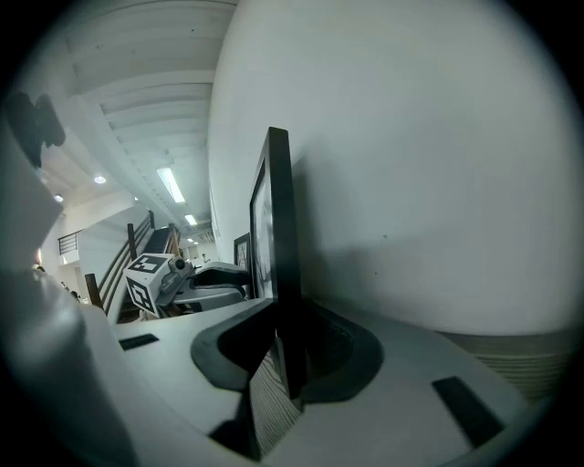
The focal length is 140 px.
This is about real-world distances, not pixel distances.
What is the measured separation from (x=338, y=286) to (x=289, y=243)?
5.2 cm

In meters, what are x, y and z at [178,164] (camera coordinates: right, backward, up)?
(-1.752, -1.636, 1.031)

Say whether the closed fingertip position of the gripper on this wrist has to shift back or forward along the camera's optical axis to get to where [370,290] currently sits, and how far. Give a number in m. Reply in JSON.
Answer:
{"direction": "back", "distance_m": 0.030}

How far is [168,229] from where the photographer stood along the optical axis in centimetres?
330.1

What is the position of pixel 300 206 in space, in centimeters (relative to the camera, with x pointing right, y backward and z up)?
(0.7, -12.3, 2.3)

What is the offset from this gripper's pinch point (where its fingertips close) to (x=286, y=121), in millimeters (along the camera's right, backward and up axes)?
(1, -7, 160)

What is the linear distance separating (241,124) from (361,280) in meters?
0.326

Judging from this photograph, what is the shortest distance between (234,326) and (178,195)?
276.7 centimetres

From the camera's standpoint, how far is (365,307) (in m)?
0.080

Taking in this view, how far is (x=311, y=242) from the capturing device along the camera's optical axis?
11.8cm

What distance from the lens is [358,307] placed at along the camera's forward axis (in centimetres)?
8.5

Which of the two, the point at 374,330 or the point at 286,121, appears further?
the point at 286,121

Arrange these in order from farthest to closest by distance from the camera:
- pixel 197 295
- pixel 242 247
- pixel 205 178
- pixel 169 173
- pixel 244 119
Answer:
1. pixel 205 178
2. pixel 169 173
3. pixel 242 247
4. pixel 244 119
5. pixel 197 295

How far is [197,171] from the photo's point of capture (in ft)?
6.609

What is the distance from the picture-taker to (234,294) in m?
0.157

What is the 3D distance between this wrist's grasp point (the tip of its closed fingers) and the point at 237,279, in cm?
12.6

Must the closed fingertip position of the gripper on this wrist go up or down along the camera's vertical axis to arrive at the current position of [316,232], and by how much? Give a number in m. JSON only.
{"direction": "up", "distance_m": 0.053}

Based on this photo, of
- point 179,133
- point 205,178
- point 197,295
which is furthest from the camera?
point 205,178

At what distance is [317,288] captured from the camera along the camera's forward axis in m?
0.122

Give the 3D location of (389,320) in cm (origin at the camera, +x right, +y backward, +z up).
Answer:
(5.8, -6.5, -5.4)

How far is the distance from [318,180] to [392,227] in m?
0.060

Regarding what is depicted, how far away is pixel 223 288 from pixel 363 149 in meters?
0.202

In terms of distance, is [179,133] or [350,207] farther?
[179,133]

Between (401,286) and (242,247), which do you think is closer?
(401,286)

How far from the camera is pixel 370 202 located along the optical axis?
2.72 inches

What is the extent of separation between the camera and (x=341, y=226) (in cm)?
8.9

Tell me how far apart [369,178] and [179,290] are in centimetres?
25.2
